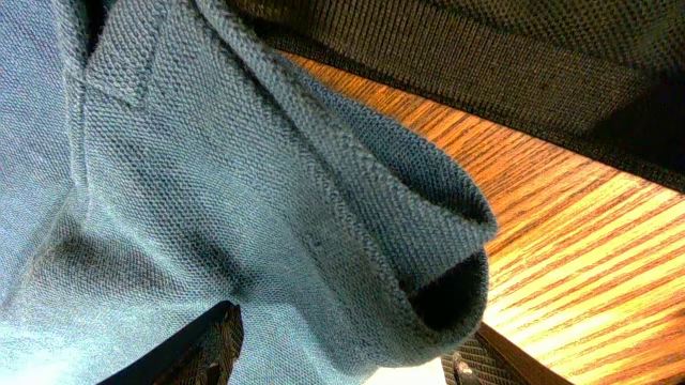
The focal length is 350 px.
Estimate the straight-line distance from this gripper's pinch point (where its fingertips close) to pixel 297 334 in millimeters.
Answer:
26

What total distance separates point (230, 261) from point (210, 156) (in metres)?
0.03

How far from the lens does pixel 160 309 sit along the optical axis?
0.391 feet

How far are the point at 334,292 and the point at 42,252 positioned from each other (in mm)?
109

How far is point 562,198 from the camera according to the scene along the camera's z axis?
0.08m

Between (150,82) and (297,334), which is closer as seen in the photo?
(150,82)

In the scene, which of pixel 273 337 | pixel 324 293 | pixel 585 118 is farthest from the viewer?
pixel 273 337

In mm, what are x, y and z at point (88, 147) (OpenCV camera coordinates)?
(-72, -13, 98)

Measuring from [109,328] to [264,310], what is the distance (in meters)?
0.07

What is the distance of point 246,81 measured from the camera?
0.261ft

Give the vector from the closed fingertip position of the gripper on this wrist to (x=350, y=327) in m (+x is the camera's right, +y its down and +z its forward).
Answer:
(0.003, 0.003, 0.001)

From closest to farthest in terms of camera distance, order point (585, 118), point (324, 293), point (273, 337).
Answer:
1. point (585, 118)
2. point (324, 293)
3. point (273, 337)

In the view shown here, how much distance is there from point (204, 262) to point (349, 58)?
0.238 ft

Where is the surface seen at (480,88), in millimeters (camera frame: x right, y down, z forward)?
(31, -23, 76)

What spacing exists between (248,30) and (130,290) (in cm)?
9.2

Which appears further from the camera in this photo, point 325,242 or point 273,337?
point 273,337

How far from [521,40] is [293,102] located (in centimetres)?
4.9

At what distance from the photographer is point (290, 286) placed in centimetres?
10.4

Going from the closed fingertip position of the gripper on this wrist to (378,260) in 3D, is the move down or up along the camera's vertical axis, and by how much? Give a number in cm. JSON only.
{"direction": "up", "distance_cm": 1.9}

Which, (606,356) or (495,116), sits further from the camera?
(606,356)

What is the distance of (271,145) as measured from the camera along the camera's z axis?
8.2 centimetres

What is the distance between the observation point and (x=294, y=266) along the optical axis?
0.10m

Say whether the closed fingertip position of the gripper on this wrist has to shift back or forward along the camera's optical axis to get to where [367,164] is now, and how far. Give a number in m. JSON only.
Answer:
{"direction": "back", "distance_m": 0.018}

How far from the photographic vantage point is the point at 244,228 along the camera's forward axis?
0.330 feet

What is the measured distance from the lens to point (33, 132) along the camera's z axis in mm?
106

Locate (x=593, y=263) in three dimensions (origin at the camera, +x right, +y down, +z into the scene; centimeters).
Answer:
(6.6, 1.9, 8.9)

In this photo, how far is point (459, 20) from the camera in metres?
0.07
